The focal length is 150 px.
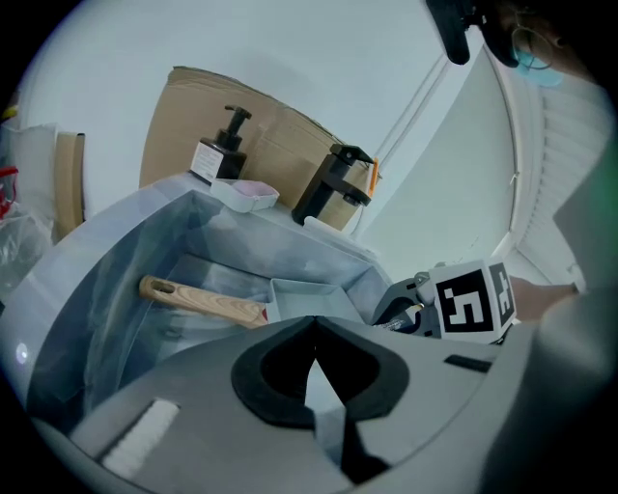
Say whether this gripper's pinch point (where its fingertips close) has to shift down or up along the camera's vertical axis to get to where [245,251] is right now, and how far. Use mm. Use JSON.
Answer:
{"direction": "up", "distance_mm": 43}

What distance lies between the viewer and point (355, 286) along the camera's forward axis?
0.378 metres

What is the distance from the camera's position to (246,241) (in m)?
0.250

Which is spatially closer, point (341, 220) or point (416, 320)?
point (416, 320)

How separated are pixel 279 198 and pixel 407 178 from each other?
1.375 feet

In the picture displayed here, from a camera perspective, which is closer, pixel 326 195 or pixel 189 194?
pixel 189 194

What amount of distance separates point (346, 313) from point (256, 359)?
0.310 metres

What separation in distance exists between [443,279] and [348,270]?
0.243 meters

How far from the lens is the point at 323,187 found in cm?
26.5

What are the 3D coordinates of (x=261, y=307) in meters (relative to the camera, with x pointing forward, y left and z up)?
(0.201, 0.074, -0.092)

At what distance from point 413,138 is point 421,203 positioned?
0.291 m

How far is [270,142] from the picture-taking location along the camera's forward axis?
277mm

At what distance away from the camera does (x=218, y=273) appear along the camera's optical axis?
0.252 metres

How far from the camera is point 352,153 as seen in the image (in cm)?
22.1

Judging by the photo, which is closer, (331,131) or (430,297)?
(430,297)

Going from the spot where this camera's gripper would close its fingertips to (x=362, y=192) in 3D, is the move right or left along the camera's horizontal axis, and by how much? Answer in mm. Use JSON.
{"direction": "right", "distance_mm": 56}

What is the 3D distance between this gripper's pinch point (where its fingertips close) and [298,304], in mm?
204

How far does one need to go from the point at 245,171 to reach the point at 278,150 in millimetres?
89

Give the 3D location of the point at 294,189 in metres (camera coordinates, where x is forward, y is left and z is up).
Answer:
(0.348, 0.039, 0.141)

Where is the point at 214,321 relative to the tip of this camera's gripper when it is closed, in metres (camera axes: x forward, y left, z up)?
(0.067, 0.148, -0.058)

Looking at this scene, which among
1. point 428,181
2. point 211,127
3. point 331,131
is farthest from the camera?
point 428,181

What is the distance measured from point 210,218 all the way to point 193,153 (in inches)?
7.83

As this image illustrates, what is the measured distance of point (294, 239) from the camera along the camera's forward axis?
268 millimetres

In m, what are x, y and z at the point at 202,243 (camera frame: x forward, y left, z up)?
(0.233, 0.200, 0.004)

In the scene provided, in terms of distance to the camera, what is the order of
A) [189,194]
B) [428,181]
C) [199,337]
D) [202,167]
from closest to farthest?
[199,337]
[189,194]
[202,167]
[428,181]

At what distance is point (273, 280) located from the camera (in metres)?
0.275

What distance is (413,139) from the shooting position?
32.8cm
